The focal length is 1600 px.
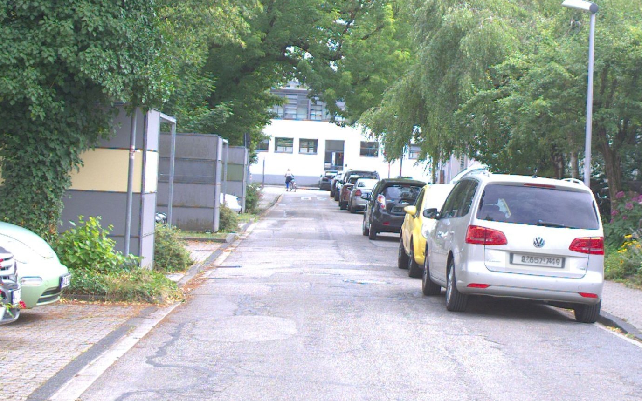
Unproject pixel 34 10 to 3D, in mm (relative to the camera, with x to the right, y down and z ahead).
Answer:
(-3169, -2089, 17640)

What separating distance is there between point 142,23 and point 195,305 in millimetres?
3302

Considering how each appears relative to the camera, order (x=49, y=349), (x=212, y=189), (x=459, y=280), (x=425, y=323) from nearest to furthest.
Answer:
(x=49, y=349) → (x=425, y=323) → (x=459, y=280) → (x=212, y=189)

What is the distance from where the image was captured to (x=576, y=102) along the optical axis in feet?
101

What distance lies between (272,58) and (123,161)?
41.0 m

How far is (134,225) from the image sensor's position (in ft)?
65.8

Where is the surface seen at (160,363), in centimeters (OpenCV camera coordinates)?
(-129, 131, 1287)

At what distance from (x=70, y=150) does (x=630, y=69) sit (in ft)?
43.8

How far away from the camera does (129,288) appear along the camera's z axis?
17908mm

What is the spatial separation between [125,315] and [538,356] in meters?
4.86

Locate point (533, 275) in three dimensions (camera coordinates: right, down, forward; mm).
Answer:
(2334, 826, 17585)

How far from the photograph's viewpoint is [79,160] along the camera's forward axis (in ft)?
61.1

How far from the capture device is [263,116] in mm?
62369

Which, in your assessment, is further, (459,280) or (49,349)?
(459,280)

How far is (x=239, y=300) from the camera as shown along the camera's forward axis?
19.6 m

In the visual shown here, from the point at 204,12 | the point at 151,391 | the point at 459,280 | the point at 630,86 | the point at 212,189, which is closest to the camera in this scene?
the point at 151,391

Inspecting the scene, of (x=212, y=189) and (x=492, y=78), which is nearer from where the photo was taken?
(x=492, y=78)

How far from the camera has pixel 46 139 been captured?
60.4ft

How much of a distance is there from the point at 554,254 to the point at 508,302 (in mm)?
805

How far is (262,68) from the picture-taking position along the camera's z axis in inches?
2434

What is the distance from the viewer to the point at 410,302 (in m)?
19.8

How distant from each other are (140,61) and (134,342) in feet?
15.9

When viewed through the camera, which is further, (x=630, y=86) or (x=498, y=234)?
(x=630, y=86)
